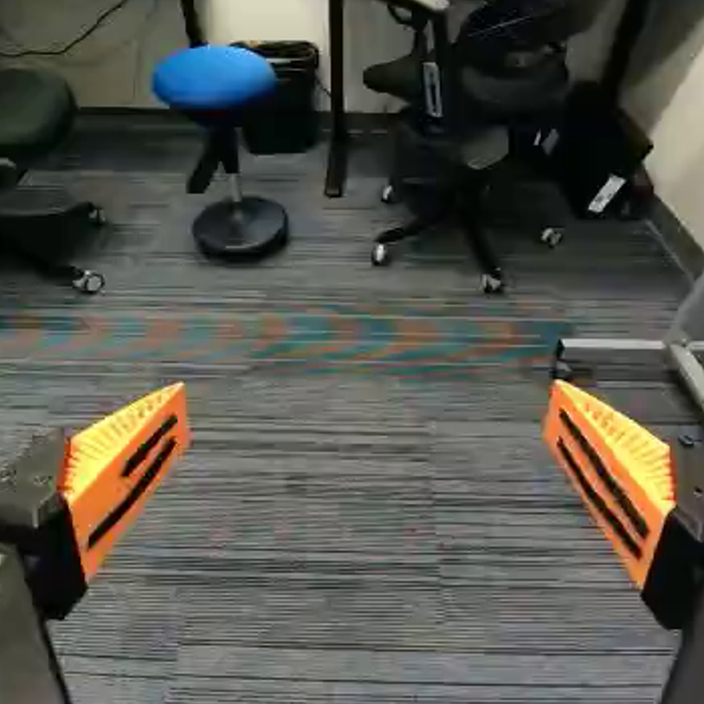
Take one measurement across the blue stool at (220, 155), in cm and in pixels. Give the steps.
True size ≈ 61.2 cm
Opposite edges: (211, 48), (229, 259)
Size in pixels = √((229 − 211)² + (259 − 48)²) = 212 px
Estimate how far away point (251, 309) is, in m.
1.441
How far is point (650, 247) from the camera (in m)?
1.682
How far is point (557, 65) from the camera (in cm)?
127.5
